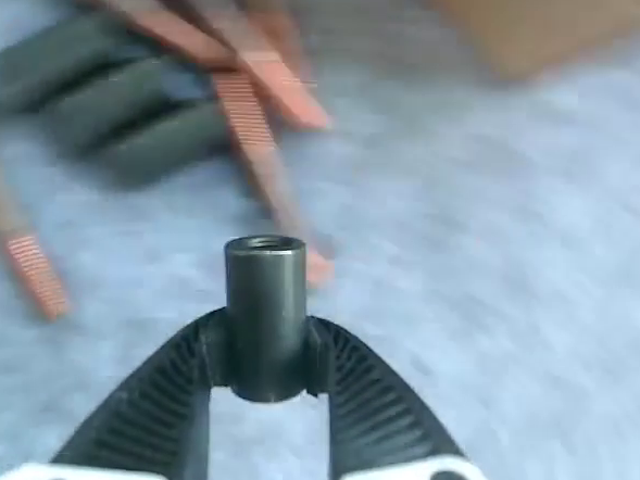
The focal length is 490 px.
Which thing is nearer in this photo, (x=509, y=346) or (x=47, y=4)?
(x=47, y=4)

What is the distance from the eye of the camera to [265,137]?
0.16 meters

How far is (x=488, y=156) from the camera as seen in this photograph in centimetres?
17.3

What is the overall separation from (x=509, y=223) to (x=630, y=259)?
0.168 ft

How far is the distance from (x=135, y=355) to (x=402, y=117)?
0.384ft

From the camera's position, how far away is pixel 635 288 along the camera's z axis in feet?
0.62

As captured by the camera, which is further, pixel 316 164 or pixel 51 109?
pixel 316 164

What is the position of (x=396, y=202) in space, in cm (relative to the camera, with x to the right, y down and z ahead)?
(2.6, -1.3, 16.9)

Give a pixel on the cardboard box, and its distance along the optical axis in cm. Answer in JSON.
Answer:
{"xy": [536, 20], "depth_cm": 13.2}

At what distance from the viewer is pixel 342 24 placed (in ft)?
0.53

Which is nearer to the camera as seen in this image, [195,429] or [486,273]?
[195,429]

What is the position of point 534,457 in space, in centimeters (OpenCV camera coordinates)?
(7.8, 8.0, 18.5)

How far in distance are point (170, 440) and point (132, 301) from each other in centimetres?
8.1

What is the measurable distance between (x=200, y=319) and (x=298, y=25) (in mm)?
99

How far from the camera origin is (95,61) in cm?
13.7

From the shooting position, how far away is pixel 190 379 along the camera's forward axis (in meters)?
0.10

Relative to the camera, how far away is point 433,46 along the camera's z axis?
0.17 m

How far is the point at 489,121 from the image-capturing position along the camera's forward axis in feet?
0.57
